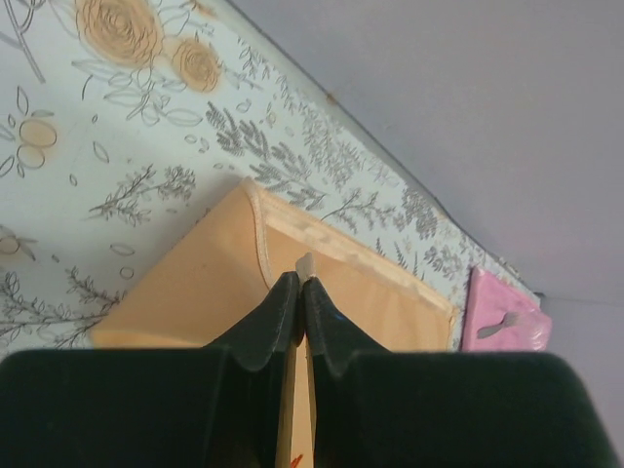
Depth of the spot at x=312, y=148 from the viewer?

27.2 centimeters from the camera.

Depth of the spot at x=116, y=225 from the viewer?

17.8 centimeters from the camera.

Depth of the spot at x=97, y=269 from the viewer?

17.2 centimeters from the camera.

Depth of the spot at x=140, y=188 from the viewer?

18.5 centimeters from the camera.

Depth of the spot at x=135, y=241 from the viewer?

18.4 centimeters from the camera.

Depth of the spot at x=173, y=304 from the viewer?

18.6 centimeters from the camera.

